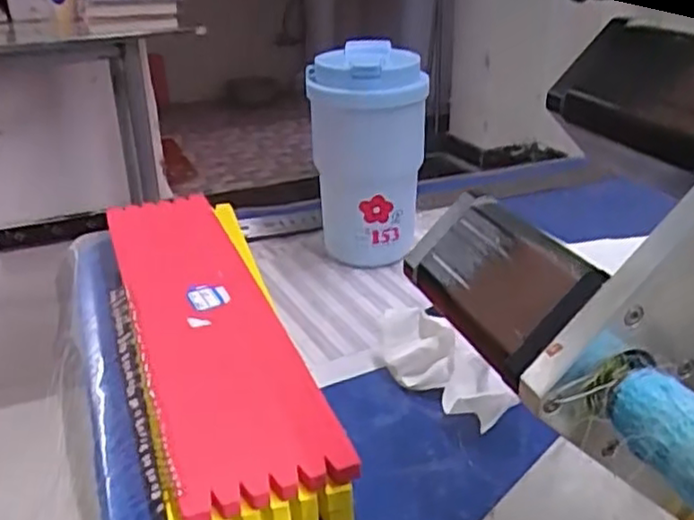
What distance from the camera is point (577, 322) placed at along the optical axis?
0.618 feet

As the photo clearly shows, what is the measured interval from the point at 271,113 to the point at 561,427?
2.682m

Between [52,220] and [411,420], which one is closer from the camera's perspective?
[411,420]

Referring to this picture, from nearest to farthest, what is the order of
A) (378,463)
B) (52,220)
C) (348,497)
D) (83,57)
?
(348,497)
(378,463)
(83,57)
(52,220)

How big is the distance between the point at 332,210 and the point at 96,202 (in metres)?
1.351

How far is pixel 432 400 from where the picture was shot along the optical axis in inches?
15.74

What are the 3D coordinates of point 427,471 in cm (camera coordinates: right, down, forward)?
(4.1, 10.7, 35.9)

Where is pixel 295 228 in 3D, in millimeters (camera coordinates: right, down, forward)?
(-44, -27, 599)

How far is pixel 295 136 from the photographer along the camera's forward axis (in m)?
2.788

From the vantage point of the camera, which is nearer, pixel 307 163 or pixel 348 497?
pixel 348 497

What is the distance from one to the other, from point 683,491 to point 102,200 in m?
1.749

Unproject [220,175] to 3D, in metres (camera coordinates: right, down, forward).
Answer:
(-0.441, -0.295, 2.455)

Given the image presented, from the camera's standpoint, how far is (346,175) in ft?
1.713

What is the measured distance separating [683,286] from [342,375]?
268 mm

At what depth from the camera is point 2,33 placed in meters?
1.351

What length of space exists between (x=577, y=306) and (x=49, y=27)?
1.410 metres

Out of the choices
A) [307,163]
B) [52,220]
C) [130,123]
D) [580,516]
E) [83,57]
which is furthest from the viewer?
[307,163]

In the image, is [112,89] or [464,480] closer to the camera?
[464,480]

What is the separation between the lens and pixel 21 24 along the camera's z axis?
4.543ft

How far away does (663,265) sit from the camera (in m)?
0.182

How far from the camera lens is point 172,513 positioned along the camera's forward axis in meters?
0.303

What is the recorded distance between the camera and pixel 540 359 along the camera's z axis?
0.191 metres

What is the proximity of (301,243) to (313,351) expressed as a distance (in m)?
0.171
